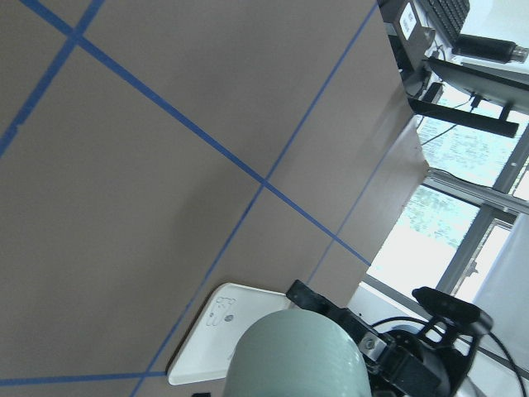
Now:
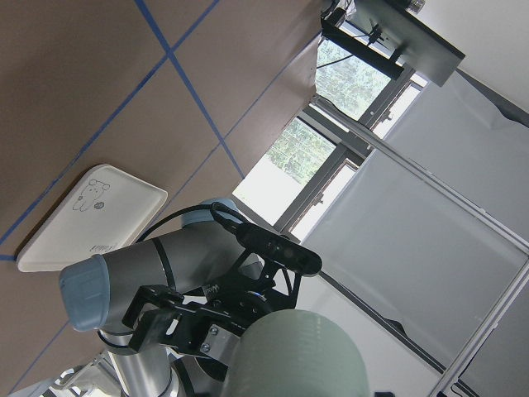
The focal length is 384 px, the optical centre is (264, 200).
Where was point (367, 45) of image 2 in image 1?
[470, 111]
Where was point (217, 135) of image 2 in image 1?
[329, 233]
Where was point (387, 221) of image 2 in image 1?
out of view
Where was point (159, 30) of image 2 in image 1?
[251, 169]
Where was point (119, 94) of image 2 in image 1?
[228, 226]
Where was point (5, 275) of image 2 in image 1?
[160, 388]
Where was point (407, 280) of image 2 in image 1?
out of view
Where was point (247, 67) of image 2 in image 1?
[342, 169]
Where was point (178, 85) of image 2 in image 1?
[279, 204]
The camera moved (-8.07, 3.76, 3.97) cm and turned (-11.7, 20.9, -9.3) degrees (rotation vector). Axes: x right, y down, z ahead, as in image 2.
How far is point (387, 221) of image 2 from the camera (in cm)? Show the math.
In image 1: out of view, so can't triangulate
Estimated depth ≈ 267.7 cm
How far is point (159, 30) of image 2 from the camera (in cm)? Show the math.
In image 1: (251, 169)
Lens distortion: small
Without the rotation = (251, 169) rotated by (11.7, -20.9, 9.3) degrees = (112, 67)
Disparity in x = 112 - 159 = -47 px
Pixels from centre = 112 - 264 = -152 px
Depth = (focal length * move right - pixels from centre * move ahead) / disparity = (384 * (-8.07) - (-152) * 3.97) / (-47) = (-3098.88 - (-603.44)) / (-47) = -2495.44 / (-47) = 53.1 cm
